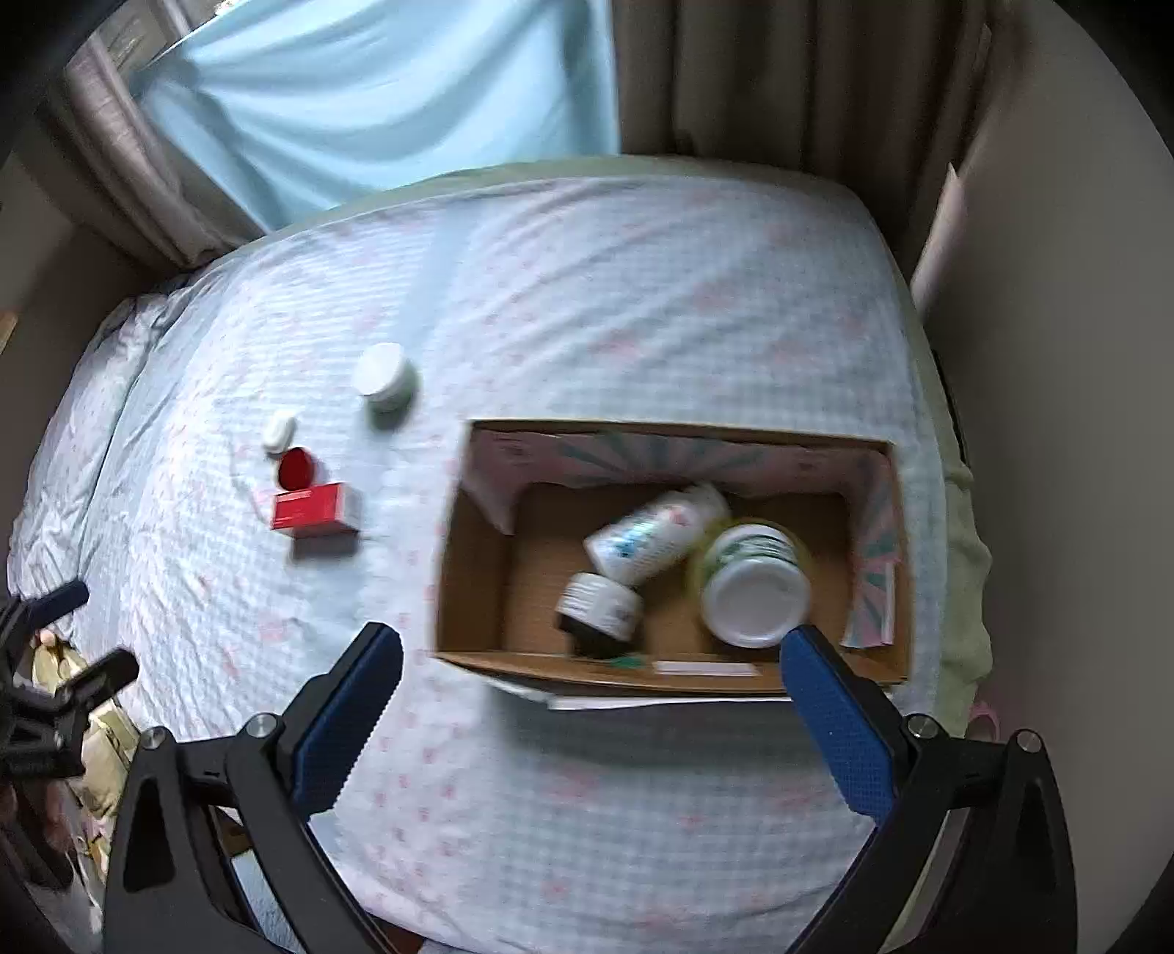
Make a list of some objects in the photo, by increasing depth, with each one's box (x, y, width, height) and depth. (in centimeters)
- white round container: [699, 523, 112, 125], 26.8 cm
- white round container: [556, 573, 86, 84], 30.8 cm
- white round container: [584, 484, 145, 102], 32.5 cm
- red small box: [271, 483, 89, 54], 39.0 cm
- open cardboard box: [435, 420, 477, 288], 39.4 cm
- red bottle cap: [277, 447, 39, 44], 42.0 cm
- white round container: [353, 342, 64, 70], 43.1 cm

